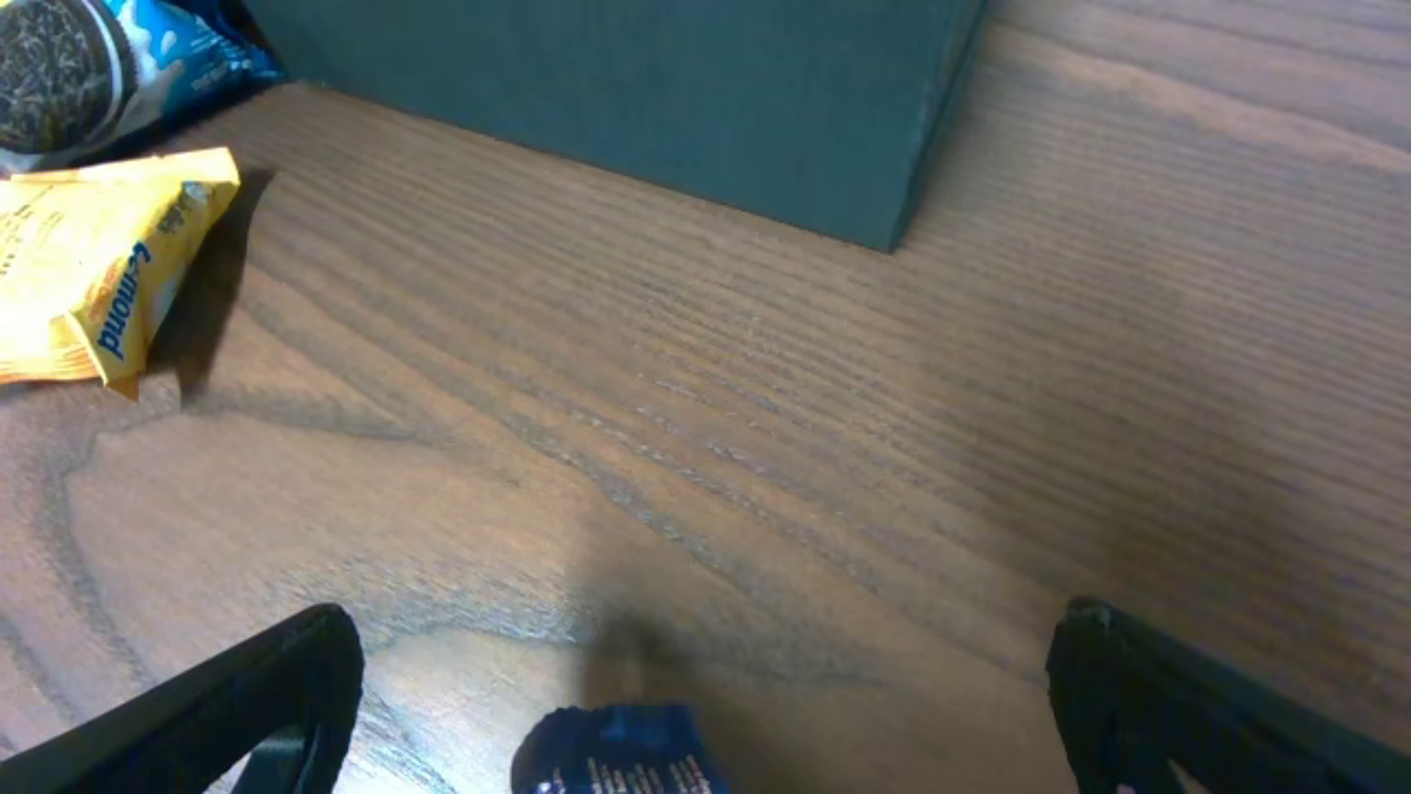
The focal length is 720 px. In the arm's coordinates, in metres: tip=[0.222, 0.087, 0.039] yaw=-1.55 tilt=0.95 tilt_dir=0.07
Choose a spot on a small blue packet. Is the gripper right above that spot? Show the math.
Small blue packet: pixel (620, 748)
Going straight down, the gripper lands at: (716, 702)
Offset right in the image ≈ -0.015 m
Offset up in the image ≈ -0.010 m
Image right, in the arm's axes = (cos(yaw), sin(yaw)) = (cos(-1.55), sin(-1.55)) = (0.021, -1.000)
Image up, in the arm's axes = (-sin(yaw), cos(yaw)) = (1.000, 0.021)
Move = offset right × image right + offset up × image up = -0.015 × (0.021, -1.000) + (-0.010) × (1.000, 0.021) = (-0.010, 0.015) m
Target = tip + move = (0.222, 0.087) + (-0.010, 0.015) = (0.212, 0.102) m
Length of the move = √((-0.010)² + 0.015²) = 0.018 m
Lined up (within 0.02 m)? 0.018 < 0.02, so yes
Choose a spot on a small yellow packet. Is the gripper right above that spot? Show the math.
Small yellow packet: pixel (104, 223)
Going straight down, the gripper lands at: (716, 702)
Offset right in the image ≈ -0.150 m
Offset up in the image ≈ 0.106 m
Image right, in the arm's axes = (cos(yaw), sin(yaw)) = (cos(-1.55), sin(-1.55)) = (0.021, -1.000)
Image up, in the arm's axes = (-sin(yaw), cos(yaw)) = (1.000, 0.021)
Move = offset right × image right + offset up × image up = -0.150 × (0.021, -1.000) + 0.106 × (1.000, 0.021) = (0.103, 0.152) m
Target = tip + move = (0.222, 0.087) + (0.103, 0.152) = (0.325, 0.239) m
Length of the move = √(0.103² + 0.152²) = 0.184 m
Lined up (within 0.02 m)? 0.184 ≥ 0.02, so no
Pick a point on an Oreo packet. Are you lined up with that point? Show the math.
Oreo packet: pixel (115, 65)
Going straight down, the gripper lands at: (716, 702)
Offset right in the image ≈ -0.169 m
Offset up in the image ≈ 0.164 m
Image right, in the arm's axes = (cos(yaw), sin(yaw)) = (cos(-1.55), sin(-1.55)) = (0.021, -1.000)
Image up, in the arm's axes = (-sin(yaw), cos(yaw)) = (1.000, 0.021)
Move = offset right × image right + offset up × image up = -0.169 × (0.021, -1.000) + 0.164 × (1.000, 0.021) = (0.160, 0.172) m
Target = tip + move = (0.222, 0.087) + (0.160, 0.172) = (0.382, 0.259) m
Length of the move = √(0.160² + 0.172²) = 0.235 m
Lined up (within 0.02 m)? 0.235 ≥ 0.02, so no
